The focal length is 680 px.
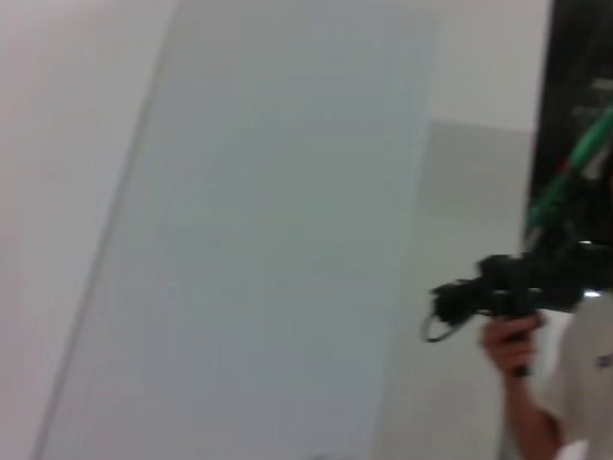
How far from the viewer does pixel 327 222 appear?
881 mm

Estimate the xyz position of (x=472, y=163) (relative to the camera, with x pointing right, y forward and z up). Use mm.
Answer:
(470, 1934, 188)

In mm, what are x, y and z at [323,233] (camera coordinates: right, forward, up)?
(22, 876, -5)

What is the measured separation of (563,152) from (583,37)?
863 millimetres

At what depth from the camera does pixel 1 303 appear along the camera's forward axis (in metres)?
0.66

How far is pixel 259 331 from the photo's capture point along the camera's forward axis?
0.83 m

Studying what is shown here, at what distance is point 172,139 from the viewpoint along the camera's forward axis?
0.92 meters

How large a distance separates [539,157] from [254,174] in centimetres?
456.4

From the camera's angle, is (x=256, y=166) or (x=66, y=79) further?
(x=256, y=166)

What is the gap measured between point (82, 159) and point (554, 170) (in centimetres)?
480.7

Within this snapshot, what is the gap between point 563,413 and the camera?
113.5 cm

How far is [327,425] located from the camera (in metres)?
0.80

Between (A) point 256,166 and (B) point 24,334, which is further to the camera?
(A) point 256,166

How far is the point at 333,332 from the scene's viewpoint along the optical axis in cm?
83.2

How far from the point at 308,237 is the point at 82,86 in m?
0.32

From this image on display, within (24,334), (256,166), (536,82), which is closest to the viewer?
(24,334)

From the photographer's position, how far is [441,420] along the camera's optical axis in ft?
5.59
